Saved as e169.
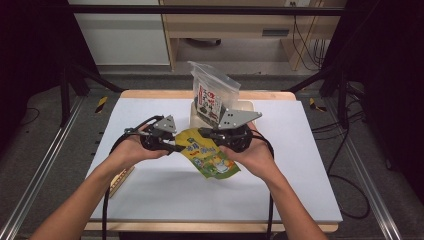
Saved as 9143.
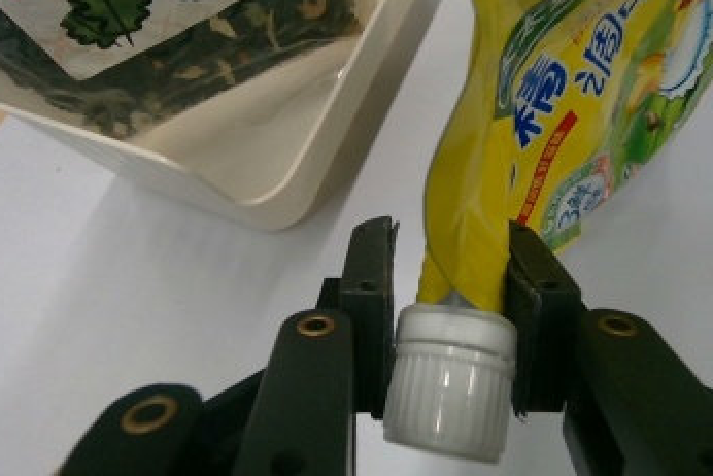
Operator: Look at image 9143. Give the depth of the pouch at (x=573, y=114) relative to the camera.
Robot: 12.5 cm
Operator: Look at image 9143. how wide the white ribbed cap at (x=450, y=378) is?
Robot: 2.1 cm
